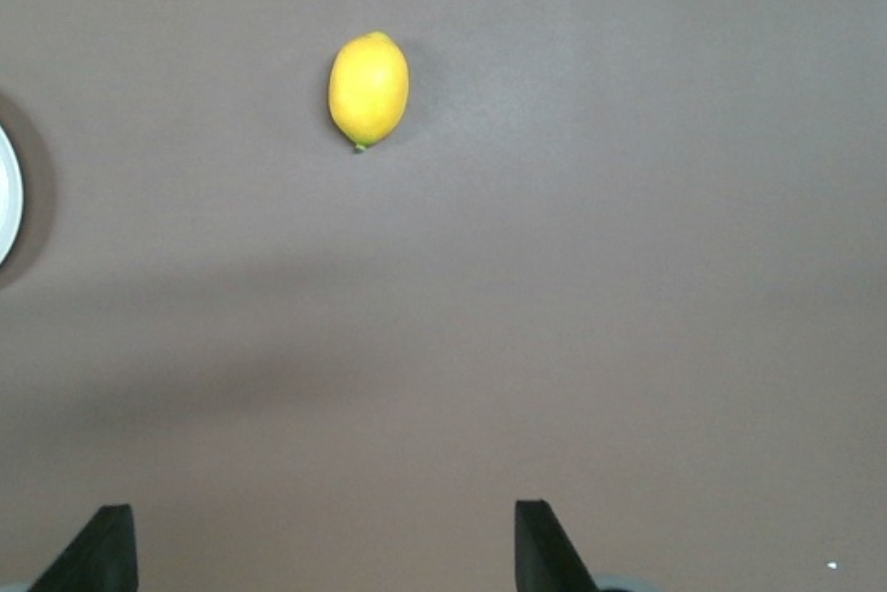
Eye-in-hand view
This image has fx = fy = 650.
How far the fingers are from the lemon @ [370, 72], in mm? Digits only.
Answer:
401
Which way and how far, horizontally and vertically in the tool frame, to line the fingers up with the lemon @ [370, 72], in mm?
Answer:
right 16; up 178
